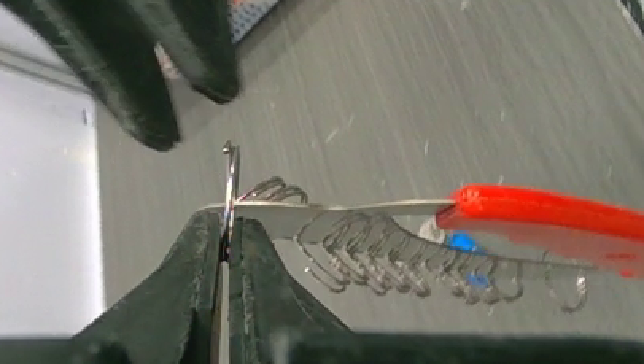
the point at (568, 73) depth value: 50 centimetres
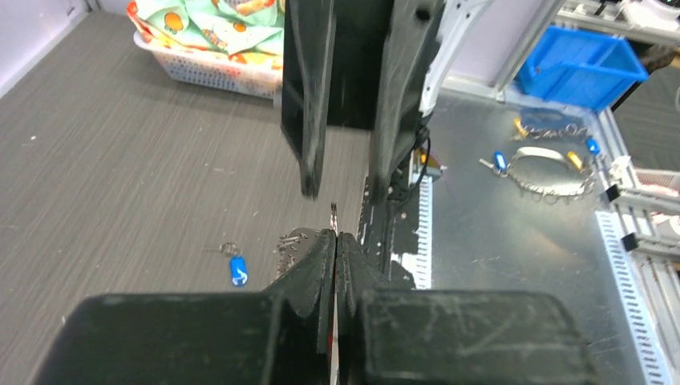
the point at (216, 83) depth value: 71 centimetres
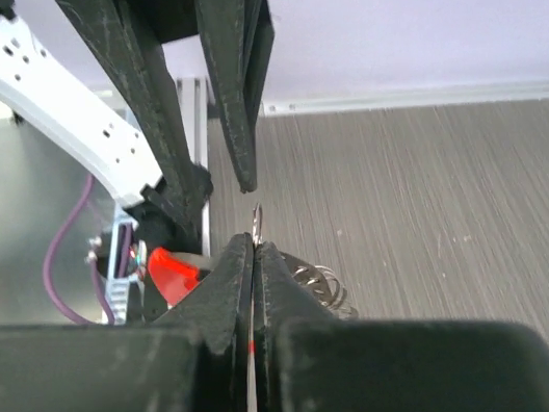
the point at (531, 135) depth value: 69 centimetres
